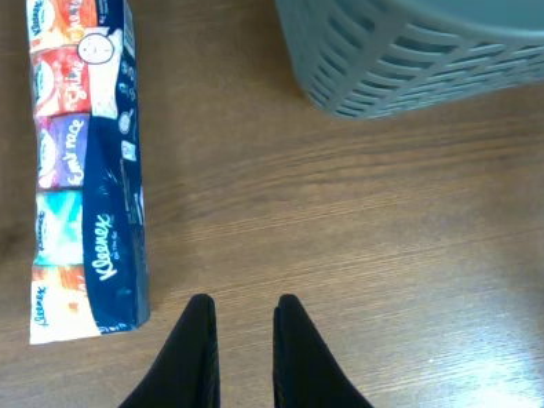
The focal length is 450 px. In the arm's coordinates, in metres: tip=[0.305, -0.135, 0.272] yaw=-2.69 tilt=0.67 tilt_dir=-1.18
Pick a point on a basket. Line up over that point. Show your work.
Basket: at (449, 6)
Where the gripper would land: (246, 273)
Gap right in the picture ≈ 0.048 m
Gap up in the picture ≈ 0.078 m
Picture right, in the arm's axes = (cos(yaw), sin(yaw)) = (cos(-2.69), sin(-2.69)) = (-0.900, -0.436)
Picture up, in the arm's axes = (-sin(yaw), cos(yaw)) = (0.436, -0.900)
Move = gap right * picture right + gap up * picture up = 0.048 * (-0.900, -0.436) + 0.078 * (0.436, -0.900) = (-0.009, -0.091) m
Goal = tip + move = (0.305, -0.135) + (-0.009, -0.091) = (0.296, -0.226) m
Length of the move = sqrt((-0.009)^2 + (-0.091)^2) = 0.091 m
Lined up already (within 0.02 m)? 0.091 >= 0.02, so no
